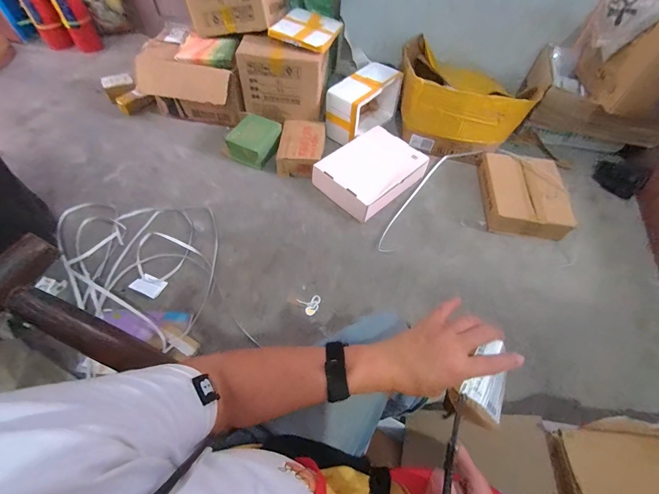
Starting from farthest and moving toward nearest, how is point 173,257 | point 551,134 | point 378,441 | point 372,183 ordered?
point 551,134, point 372,183, point 173,257, point 378,441

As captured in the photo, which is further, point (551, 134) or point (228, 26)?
point (551, 134)

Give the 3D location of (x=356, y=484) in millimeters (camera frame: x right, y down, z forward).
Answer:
(35, 311, 422)

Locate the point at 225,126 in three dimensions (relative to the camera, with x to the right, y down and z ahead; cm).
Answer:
(-45.7, -53.2, 142.6)

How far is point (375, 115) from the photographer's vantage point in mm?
1535

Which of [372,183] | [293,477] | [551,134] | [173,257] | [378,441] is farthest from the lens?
[551,134]

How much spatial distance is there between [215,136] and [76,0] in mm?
1038

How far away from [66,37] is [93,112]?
2.024ft

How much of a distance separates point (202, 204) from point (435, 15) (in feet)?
4.215

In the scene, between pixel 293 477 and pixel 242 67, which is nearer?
pixel 293 477

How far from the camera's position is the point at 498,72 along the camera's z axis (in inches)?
55.85

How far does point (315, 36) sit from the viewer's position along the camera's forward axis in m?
1.199

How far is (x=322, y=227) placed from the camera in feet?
3.773

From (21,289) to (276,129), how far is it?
45.81 inches

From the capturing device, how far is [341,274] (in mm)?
1055

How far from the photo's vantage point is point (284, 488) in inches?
8.94

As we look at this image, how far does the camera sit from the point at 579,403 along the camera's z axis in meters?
0.843

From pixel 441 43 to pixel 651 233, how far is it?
114.2 cm

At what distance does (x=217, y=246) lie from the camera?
1112 mm

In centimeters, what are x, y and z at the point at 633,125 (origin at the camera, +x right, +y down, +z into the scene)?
(116.8, -46.7, 123.8)

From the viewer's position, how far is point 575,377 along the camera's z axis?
880 millimetres

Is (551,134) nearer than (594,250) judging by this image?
No

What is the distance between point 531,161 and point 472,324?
44.38 inches
